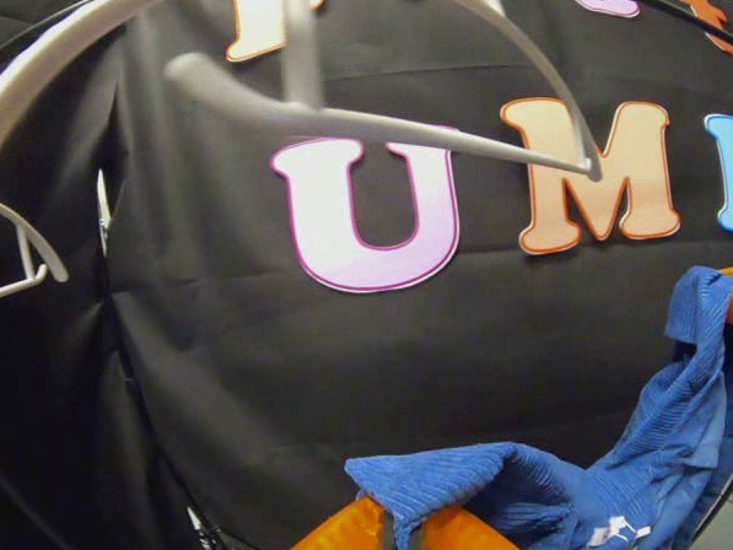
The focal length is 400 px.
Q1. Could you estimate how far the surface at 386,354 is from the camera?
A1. 62.7 cm.

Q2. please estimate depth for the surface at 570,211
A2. 58.1 cm.

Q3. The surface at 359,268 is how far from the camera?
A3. 62.6 cm.

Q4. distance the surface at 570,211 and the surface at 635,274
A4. 18.1 cm.

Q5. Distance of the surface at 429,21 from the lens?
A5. 53.2 cm.

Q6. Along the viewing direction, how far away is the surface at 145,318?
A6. 62.2 cm.

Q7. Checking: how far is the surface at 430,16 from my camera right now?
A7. 53.0 cm.

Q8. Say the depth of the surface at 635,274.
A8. 58.0 cm.

